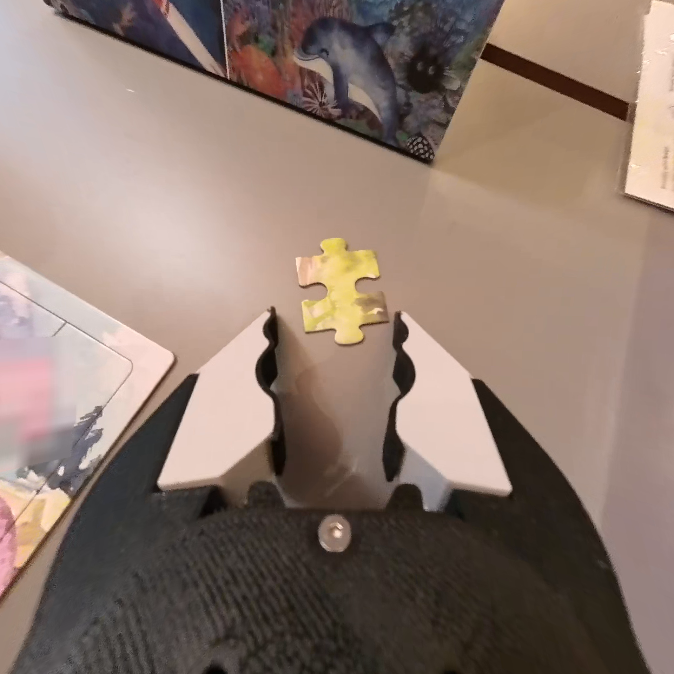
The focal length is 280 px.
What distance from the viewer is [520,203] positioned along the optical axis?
0.182 meters

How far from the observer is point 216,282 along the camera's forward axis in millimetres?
158

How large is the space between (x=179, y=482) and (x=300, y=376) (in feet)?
0.287

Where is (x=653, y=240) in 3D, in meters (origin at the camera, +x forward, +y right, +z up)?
(0.179, 0.200, 0.061)

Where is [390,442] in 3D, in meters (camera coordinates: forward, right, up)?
(0.137, 0.026, -0.051)

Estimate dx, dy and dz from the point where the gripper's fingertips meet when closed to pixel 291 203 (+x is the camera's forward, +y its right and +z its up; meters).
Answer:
(0.022, -0.028, 0.068)

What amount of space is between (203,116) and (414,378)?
0.723 feet

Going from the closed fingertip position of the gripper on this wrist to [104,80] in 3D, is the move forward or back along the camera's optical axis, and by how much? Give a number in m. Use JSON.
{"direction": "forward", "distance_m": 0.040}

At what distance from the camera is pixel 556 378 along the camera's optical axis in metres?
0.152

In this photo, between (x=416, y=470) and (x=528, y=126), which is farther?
(x=528, y=126)

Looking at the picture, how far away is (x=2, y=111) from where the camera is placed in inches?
7.15

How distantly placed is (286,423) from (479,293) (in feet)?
0.425

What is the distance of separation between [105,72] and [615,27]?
0.397 meters

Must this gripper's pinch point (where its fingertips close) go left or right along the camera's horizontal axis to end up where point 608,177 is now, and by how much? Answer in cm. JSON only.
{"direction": "right", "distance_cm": 18.3}

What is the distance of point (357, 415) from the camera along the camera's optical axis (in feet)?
0.468

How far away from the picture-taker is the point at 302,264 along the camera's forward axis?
163 mm

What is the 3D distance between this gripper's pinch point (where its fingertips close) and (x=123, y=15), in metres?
0.250

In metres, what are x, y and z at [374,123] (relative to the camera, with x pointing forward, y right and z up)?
(0.180, 0.024, 0.136)

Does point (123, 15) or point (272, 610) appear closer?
point (272, 610)

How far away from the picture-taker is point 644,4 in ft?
0.793

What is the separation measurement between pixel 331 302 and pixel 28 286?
163mm

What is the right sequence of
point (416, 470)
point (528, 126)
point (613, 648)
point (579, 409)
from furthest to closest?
point (528, 126) > point (579, 409) > point (416, 470) > point (613, 648)

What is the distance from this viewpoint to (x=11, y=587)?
117 millimetres

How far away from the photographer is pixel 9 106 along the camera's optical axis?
183 mm

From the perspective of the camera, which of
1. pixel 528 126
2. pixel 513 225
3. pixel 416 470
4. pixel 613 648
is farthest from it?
pixel 528 126
